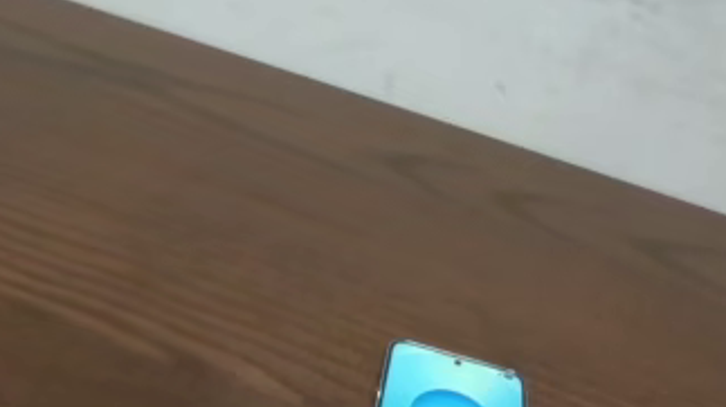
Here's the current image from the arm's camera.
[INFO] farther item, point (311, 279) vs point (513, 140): Point (513, 140).
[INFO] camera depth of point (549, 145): 61.9 centimetres.
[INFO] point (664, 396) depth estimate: 38.5 centimetres.
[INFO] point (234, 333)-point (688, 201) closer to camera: Point (234, 333).
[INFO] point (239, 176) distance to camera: 46.4 centimetres.
